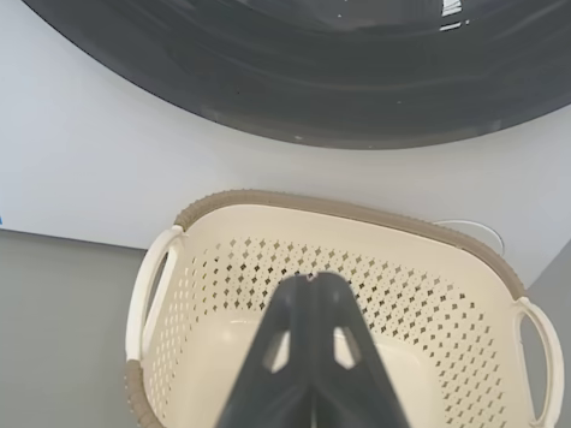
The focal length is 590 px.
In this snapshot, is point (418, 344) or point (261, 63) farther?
point (418, 344)

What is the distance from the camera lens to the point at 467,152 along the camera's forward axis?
43.4cm

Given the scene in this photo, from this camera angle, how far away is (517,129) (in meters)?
0.415

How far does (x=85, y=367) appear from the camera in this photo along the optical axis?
1.567ft

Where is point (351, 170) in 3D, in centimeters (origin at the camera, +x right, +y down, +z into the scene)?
(5.3, -3.4, 45.4)

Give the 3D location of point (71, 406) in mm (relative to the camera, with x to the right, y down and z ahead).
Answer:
(-160, 145, 456)

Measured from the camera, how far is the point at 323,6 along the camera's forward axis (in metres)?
0.346

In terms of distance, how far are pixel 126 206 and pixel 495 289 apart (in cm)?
31.1

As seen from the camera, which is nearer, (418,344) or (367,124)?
(367,124)

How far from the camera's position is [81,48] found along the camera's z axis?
350 mm

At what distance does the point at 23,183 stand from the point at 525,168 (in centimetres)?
40.0

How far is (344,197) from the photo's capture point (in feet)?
1.564

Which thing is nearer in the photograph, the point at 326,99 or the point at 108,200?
the point at 326,99

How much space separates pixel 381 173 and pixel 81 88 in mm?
228

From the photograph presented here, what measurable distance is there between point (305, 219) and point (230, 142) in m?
0.089

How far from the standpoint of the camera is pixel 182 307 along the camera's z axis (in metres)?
0.468

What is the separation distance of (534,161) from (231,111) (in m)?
0.238

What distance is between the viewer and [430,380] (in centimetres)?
53.0

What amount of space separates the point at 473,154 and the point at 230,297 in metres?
0.240

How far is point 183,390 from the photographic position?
18.67 inches

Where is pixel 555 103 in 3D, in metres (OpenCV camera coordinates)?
(0.163, -0.066, 0.336)
